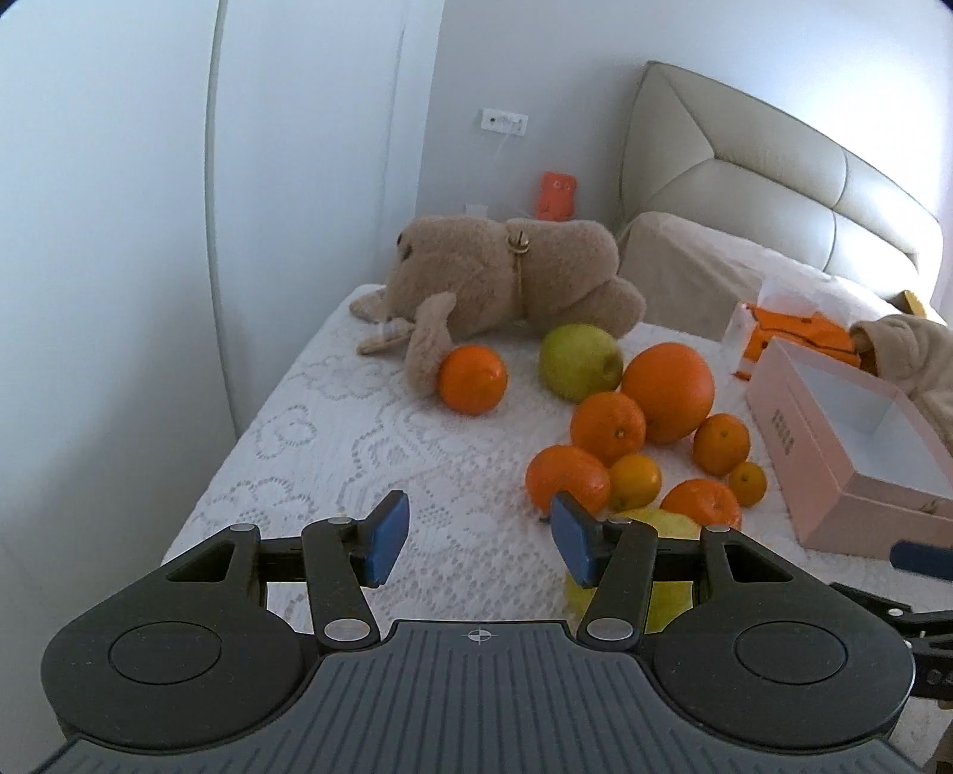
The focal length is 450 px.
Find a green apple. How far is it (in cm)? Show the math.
Position in the image: (579, 361)
Edges: (539, 376), (618, 346)
Apparent span = √((618 - 539)² + (376 - 346)²) = 85 px
Actual span ≈ 6.2 cm
Depth = focal length · actual span / apparent span = 450 · 6.2 / 85 = 32.8 cm
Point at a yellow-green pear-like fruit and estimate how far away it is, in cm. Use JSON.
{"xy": [672, 601], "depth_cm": 14.3}
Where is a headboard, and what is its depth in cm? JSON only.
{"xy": [745, 179], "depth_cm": 125.3}
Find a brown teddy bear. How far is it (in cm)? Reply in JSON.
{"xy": [513, 280], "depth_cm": 34.0}
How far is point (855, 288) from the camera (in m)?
1.210
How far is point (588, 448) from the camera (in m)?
0.262
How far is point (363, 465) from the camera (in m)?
0.243
